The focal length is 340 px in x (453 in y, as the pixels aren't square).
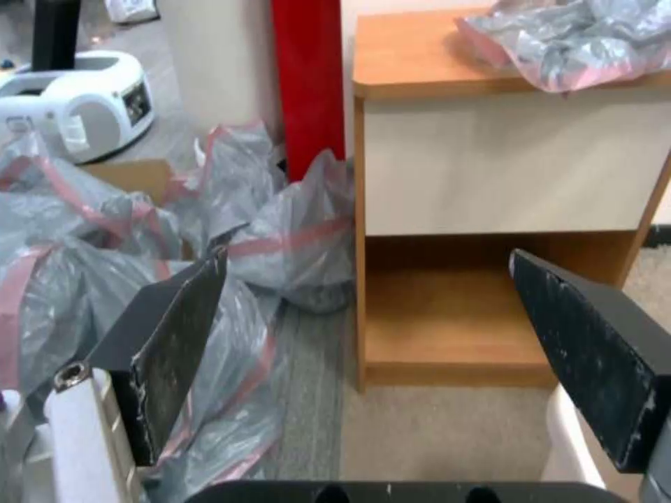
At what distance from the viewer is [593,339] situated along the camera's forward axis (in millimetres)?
82

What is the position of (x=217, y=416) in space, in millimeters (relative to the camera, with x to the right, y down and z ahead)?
(-178, 185, 511)

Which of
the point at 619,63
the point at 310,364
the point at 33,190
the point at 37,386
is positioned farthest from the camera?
the point at 310,364

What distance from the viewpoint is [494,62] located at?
1.242 ft

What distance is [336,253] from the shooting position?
0.72m

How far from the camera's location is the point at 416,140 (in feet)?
1.35

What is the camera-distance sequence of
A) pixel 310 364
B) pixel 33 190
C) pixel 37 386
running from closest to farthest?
pixel 37 386 < pixel 33 190 < pixel 310 364

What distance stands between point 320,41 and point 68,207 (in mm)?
570

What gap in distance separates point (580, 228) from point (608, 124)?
11.5 centimetres

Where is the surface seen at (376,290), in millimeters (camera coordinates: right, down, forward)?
(85, 60, 723)

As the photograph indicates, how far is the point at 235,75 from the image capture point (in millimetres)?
939

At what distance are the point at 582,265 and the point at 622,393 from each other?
2.025 feet

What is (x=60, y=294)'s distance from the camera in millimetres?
431

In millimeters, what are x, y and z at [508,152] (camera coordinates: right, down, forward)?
(211, -92, 414)

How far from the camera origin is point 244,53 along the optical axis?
92.3 centimetres

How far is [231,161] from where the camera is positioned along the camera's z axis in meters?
0.90

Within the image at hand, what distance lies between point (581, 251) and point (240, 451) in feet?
2.01

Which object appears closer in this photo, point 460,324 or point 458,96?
point 458,96

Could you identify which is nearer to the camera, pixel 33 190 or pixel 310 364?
pixel 33 190

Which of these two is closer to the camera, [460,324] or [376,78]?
[376,78]

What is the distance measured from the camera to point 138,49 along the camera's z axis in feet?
8.44

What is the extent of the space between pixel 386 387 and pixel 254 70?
72.1 centimetres

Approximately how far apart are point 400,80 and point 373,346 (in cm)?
37.6
